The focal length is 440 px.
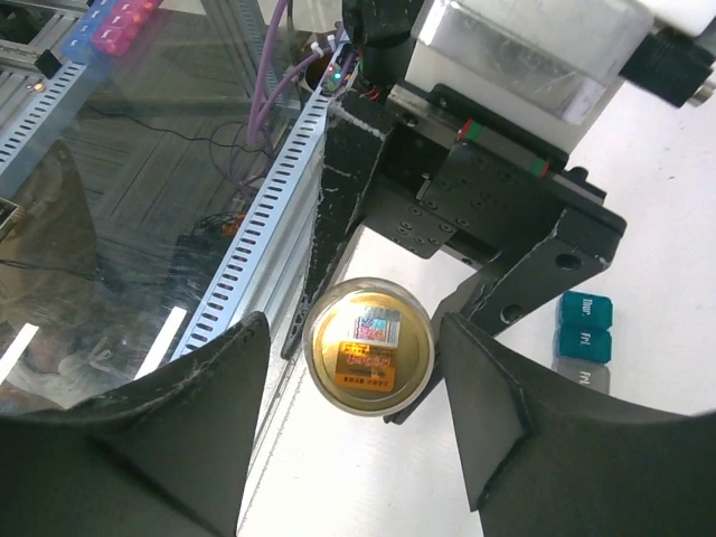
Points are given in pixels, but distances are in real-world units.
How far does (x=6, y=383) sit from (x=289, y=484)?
0.303 metres

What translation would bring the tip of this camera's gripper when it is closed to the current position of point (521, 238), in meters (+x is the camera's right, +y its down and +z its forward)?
(0.062, -0.030, 0.012)

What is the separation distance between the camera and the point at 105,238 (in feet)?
1.570

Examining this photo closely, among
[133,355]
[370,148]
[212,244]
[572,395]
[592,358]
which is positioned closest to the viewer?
[572,395]

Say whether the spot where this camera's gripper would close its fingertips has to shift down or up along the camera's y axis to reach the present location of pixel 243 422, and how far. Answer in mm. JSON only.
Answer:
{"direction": "down", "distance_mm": 23}

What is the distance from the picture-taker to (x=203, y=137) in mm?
526

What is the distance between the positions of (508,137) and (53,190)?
566 millimetres

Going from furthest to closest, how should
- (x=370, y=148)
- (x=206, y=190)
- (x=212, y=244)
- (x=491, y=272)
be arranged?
(x=206, y=190), (x=212, y=244), (x=491, y=272), (x=370, y=148)

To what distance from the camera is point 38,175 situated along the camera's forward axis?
53.3cm

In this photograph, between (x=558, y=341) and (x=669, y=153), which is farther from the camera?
(x=669, y=153)

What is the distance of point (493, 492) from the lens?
9.5cm

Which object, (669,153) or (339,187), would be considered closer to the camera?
(339,187)

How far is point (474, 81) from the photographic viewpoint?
5.11 inches

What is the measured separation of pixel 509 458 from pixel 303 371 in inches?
12.59

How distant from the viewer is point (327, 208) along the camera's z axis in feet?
0.537

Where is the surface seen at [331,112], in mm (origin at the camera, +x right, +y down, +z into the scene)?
(-9, -49, 134)

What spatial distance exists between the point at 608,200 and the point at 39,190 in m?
0.638

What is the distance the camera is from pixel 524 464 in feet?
0.256

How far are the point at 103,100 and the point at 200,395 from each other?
63.1 cm

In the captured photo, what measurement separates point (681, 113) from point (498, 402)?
515mm

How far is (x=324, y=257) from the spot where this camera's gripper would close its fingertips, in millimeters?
37

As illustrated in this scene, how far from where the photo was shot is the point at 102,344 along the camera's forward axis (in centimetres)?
42.5

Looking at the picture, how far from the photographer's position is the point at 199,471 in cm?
8.6

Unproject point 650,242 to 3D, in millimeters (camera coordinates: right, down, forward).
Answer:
(270, -27, 400)

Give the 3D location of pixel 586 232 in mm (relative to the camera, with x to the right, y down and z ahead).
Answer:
(69, -12, 132)

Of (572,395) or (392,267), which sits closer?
(572,395)

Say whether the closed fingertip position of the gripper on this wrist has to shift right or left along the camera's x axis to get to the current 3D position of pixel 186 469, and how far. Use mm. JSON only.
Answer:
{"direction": "left", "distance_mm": 30}
